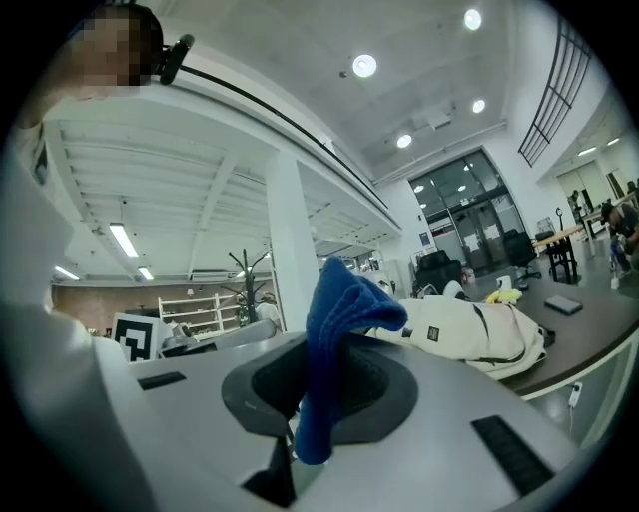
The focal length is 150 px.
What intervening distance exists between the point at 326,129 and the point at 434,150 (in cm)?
403.4

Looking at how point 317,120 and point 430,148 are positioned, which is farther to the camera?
point 430,148

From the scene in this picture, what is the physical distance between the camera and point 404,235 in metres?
5.262

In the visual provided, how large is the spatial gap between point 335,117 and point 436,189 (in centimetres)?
435.8

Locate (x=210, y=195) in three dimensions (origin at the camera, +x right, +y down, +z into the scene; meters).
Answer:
(-1.499, -0.802, 1.624)

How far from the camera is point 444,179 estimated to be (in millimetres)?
4353

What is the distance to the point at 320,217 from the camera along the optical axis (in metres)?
2.918

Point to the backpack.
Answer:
(469, 334)

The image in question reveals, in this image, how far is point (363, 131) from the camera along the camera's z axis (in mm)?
4147

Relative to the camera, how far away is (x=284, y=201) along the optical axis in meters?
1.093

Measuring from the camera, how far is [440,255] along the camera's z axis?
135.1cm

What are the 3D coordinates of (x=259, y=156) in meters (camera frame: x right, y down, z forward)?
(-0.624, -0.964, 1.229)

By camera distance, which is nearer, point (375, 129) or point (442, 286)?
point (442, 286)

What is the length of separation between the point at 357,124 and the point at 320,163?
12.596 ft

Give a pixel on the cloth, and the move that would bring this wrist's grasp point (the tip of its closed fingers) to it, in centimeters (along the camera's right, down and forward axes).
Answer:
[334,340], offset (1.4, -0.1, -2.1)

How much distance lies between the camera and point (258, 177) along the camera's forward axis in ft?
5.844

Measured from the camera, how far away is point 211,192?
1.590 metres

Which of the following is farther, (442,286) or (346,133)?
(346,133)

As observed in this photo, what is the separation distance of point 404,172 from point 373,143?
1.628 metres
